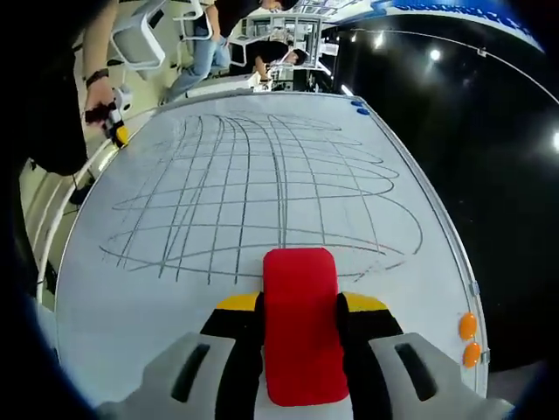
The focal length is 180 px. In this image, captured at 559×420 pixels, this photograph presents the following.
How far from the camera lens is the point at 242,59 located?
5.064 ft

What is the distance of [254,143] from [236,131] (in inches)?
2.19

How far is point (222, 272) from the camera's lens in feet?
0.437

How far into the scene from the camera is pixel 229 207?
17.2 centimetres

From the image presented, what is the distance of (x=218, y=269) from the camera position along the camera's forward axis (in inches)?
5.29

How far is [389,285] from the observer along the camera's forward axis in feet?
0.424

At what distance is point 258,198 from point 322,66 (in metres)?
5.218

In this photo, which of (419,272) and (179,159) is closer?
(419,272)

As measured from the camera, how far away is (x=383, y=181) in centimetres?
20.3

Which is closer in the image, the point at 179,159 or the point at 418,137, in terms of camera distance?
the point at 179,159

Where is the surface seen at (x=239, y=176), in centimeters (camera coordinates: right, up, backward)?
(-6.4, 4.2, -20.0)

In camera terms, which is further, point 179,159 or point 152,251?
point 179,159

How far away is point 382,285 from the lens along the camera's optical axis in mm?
130

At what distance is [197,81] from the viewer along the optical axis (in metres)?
1.028

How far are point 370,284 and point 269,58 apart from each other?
7.956 ft

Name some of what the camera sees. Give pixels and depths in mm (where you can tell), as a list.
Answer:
- red eraser (301,336): 92 mm
- dark wall (489,175)
- whiteboard (131,315)

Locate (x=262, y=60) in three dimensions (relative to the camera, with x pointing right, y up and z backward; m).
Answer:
(-0.398, 1.798, -1.600)

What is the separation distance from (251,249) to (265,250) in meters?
0.011
